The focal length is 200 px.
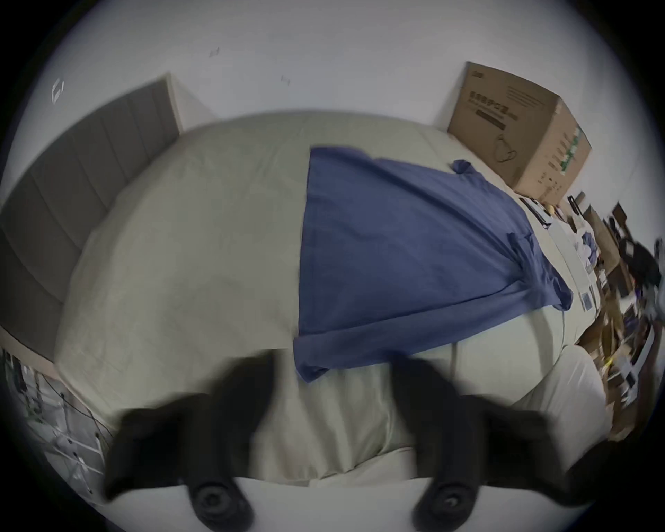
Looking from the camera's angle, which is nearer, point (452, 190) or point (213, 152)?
point (452, 190)

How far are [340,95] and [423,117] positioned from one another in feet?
1.565

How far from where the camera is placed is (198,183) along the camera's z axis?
36.2 centimetres

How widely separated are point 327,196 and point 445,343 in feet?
0.980

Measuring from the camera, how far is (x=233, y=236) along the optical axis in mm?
279

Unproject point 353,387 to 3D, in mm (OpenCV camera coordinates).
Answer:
(21, 126, 180)

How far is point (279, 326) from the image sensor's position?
0.688 ft

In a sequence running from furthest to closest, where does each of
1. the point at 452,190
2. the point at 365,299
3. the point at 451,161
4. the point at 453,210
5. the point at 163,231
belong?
the point at 451,161 → the point at 452,190 → the point at 453,210 → the point at 163,231 → the point at 365,299

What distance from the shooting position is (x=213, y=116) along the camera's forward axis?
2.240 ft

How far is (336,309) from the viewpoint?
22.2 centimetres

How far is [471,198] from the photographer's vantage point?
0.399 meters

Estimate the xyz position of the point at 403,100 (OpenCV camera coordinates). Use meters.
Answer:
(0.367, -0.865, 0.737)

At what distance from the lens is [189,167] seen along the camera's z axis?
412 millimetres

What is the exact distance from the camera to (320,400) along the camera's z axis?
0.170 m

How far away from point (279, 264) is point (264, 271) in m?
0.022

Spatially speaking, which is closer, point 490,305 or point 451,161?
point 490,305

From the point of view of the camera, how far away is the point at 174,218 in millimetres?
297

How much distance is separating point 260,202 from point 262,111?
2.634 feet

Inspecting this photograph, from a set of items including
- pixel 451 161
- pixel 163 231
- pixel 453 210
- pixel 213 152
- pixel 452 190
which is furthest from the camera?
pixel 451 161

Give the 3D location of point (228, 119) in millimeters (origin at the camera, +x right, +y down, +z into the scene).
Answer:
(-514, -727, 701)

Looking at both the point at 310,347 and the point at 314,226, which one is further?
the point at 314,226

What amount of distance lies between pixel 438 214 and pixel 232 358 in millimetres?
400

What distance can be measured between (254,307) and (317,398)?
0.125 meters
